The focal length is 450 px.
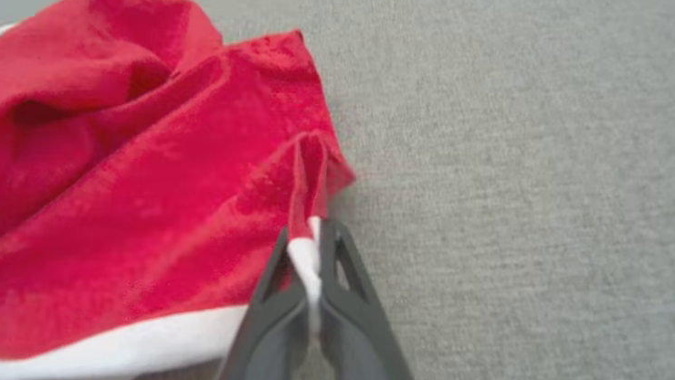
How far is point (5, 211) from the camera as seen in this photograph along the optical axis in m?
0.13

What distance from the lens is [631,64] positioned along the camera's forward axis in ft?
0.59

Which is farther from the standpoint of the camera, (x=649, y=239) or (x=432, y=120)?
(x=432, y=120)

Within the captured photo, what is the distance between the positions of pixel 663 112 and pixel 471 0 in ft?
0.35

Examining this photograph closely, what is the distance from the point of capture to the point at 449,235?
14.1 centimetres

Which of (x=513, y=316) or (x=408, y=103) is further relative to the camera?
(x=408, y=103)

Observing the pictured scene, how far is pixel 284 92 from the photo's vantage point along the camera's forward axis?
16.1 cm

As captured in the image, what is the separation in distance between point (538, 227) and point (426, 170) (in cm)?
3.9

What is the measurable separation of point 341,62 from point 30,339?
6.36 inches

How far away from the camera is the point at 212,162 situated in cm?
15.3

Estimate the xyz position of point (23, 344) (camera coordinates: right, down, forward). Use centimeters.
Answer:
(-9.2, 4.6, 12.4)

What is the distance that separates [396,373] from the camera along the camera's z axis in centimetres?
6.6

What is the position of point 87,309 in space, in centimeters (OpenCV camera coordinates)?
(-7.7, 3.7, 13.2)

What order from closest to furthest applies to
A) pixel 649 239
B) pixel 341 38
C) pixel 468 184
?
pixel 649 239
pixel 468 184
pixel 341 38

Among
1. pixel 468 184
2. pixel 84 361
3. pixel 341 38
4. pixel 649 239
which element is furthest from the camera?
pixel 341 38

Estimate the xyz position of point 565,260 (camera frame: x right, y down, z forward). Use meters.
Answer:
(0.064, 0.020, 0.131)

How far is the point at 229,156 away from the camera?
15.5cm

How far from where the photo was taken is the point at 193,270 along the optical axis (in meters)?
0.13

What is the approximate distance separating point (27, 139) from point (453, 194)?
0.451ft

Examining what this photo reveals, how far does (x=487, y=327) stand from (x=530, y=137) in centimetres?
7.3

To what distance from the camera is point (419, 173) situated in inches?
6.23

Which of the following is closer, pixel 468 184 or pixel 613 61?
pixel 468 184
